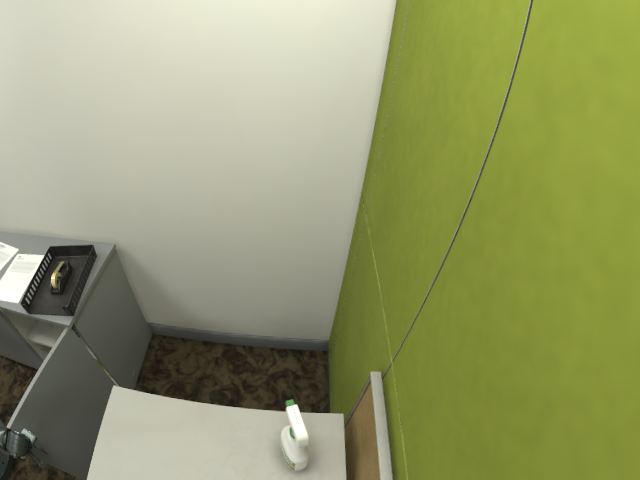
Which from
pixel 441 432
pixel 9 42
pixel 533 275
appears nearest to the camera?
pixel 533 275

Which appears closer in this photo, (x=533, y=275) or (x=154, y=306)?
(x=533, y=275)

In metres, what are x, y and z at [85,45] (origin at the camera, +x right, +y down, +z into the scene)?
(-0.785, -0.651, 0.768)

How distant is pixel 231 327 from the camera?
1.719 m

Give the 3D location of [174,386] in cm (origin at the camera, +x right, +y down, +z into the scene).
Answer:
(-78.7, 79.3, 154.1)

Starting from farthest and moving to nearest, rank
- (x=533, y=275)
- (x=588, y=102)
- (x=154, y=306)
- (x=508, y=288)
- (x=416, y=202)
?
1. (x=154, y=306)
2. (x=416, y=202)
3. (x=508, y=288)
4. (x=533, y=275)
5. (x=588, y=102)

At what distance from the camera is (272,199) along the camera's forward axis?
47.03 inches

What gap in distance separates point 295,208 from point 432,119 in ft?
2.481

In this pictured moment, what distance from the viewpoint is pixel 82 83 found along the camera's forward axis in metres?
0.853

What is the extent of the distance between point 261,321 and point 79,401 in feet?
3.291

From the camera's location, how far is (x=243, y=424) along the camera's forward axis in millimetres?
795

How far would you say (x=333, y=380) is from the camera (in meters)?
1.475

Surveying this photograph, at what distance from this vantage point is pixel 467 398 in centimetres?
34.4

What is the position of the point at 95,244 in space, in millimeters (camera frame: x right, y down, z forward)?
(-1039, 21, 1279)

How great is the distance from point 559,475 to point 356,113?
1014mm

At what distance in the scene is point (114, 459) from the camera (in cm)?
63.3

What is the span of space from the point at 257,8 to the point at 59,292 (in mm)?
1251

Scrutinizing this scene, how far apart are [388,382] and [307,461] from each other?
0.932 ft

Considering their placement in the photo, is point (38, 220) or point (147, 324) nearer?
point (38, 220)

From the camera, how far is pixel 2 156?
0.983 meters

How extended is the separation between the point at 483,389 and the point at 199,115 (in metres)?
1.052

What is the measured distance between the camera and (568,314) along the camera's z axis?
0.208m
